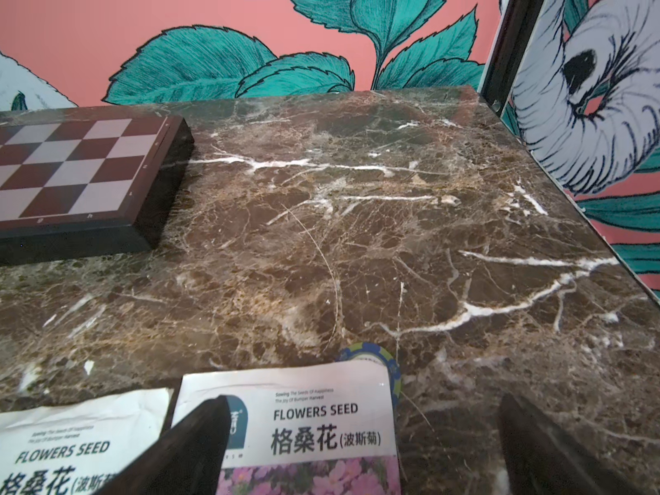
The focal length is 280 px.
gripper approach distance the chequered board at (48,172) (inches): 6
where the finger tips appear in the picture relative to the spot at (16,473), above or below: above
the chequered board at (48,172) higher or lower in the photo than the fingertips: higher
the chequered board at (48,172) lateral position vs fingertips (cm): left: 25
